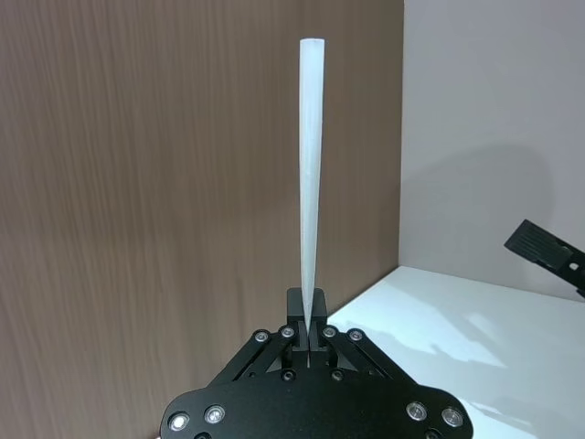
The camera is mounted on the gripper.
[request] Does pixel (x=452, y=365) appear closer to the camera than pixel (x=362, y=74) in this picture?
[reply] Yes.
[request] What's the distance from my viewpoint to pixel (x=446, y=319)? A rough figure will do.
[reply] It's 570 millimetres away.
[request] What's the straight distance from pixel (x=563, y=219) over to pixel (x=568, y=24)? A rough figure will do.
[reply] Just about 290 millimetres.
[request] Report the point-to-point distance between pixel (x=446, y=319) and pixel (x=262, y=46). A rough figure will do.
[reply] Around 477 millimetres, point to point.
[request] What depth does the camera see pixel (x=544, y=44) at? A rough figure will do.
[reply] Its depth is about 538 millimetres.
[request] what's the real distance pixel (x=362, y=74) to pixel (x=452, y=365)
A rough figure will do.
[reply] Around 436 millimetres.
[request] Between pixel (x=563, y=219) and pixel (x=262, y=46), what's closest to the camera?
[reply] I'd say pixel (x=262, y=46).
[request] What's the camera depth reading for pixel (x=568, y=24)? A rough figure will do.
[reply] 515 millimetres from the camera.
